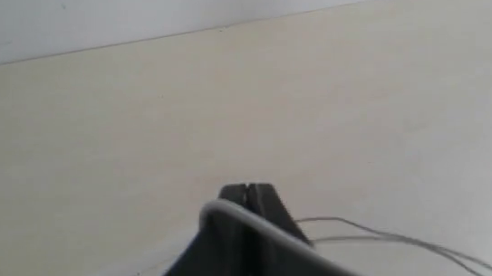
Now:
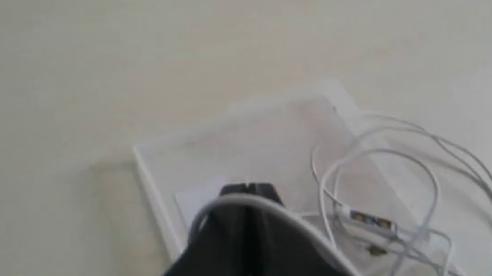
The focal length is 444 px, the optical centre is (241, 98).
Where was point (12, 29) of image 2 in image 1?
out of view
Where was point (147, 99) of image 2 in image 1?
[93, 231]
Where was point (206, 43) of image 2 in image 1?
[150, 174]
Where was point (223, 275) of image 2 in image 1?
on the gripper
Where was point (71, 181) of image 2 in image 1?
out of view
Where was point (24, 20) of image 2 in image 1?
out of view
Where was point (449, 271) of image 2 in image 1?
out of view
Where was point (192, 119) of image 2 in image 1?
[135, 247]
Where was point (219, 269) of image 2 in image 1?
on the gripper
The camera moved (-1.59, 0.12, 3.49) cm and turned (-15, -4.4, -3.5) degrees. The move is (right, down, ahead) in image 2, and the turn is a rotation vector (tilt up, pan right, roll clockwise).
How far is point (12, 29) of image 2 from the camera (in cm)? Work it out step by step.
Same point in image 1: out of view, so can't triangulate
Estimated depth: about 24.3 cm
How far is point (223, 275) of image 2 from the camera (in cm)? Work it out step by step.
Same point in image 1: it moves with the camera, so can't triangulate
Estimated depth: about 7.4 cm
